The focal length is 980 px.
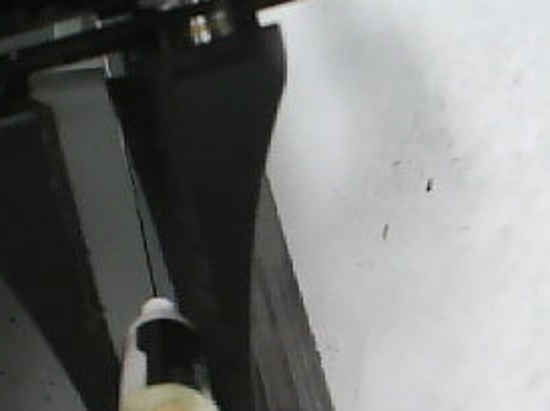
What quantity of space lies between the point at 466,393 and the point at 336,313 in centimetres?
5.0

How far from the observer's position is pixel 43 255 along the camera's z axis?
154 mm

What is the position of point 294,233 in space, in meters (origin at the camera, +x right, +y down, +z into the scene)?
(0.006, 0.009, 0.329)

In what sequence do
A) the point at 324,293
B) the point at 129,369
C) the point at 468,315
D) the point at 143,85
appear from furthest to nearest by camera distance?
the point at 324,293 → the point at 468,315 → the point at 143,85 → the point at 129,369

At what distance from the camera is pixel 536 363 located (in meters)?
0.272

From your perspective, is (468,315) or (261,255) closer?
(468,315)

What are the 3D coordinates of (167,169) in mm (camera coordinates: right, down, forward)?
(-17, -6, 159)

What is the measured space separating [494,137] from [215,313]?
154mm

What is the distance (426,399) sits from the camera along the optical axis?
0.941ft

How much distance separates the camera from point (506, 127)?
294 millimetres

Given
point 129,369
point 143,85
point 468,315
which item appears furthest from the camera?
point 468,315

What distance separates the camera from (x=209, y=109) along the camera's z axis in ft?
0.515

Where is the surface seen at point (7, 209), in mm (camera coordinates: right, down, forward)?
(-42, 1, 151)

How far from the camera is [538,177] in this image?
28.5cm

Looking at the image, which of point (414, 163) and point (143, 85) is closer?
point (143, 85)

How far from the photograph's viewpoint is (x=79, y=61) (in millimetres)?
153

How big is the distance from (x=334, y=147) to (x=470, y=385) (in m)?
0.092

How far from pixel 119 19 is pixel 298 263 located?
18.0 cm

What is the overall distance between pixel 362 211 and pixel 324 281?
0.026 metres

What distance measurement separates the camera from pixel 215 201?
0.161 metres

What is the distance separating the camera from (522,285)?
280 mm

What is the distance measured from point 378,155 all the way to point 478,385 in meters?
0.080
